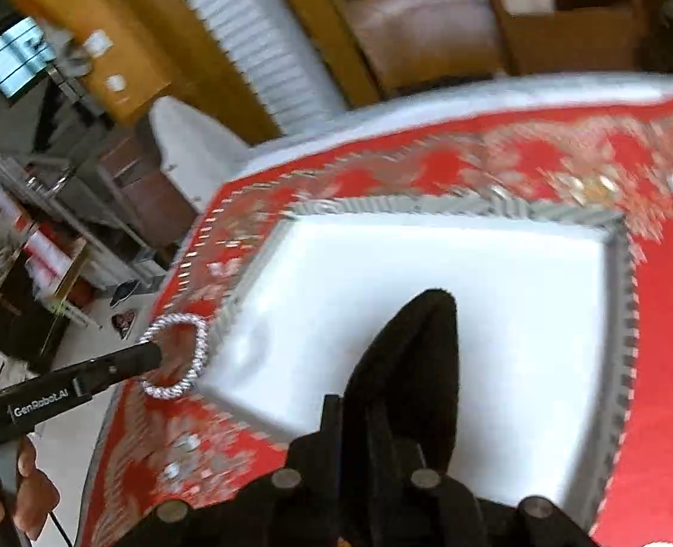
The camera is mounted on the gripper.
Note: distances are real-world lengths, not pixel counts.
### What is the Euclidean distance between pixel (x=86, y=539) and pixel (x=555, y=54)? No need to be exact.
~119 cm

### pixel (x=532, y=51) or pixel (x=592, y=512) nearer to camera
pixel (x=592, y=512)

### what is distance between pixel (x=216, y=354) and pixel (x=532, y=51)
No need to be exact.
~84 cm

### I want to know how far pixel (x=216, y=354) is from the camera. No need to be exact.
~33 cm

### Would you say pixel (x=555, y=54) sits under 100 cm away from the camera? (Y/N)
Y

### Measure pixel (x=592, y=512) to pixel (x=214, y=258), straight line. No need to be exact.
~49 cm

### Depth to pixel (x=299, y=423), please. No need to be exact.
~27 cm

### What depth does the camera see pixel (x=86, y=539) at? No need to be exact.
~28 cm

